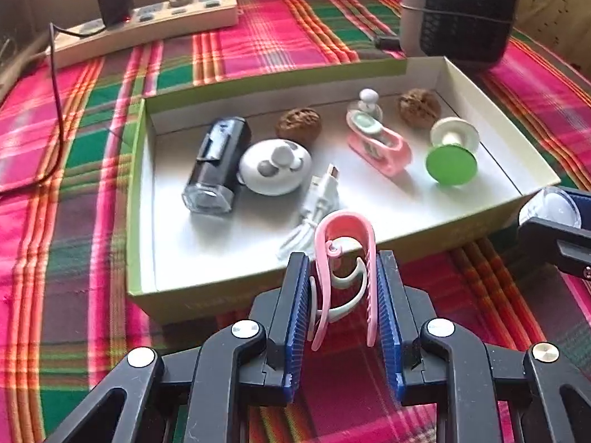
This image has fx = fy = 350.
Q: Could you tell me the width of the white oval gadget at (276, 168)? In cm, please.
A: 4.1
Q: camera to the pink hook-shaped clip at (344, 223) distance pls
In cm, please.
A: 12.3
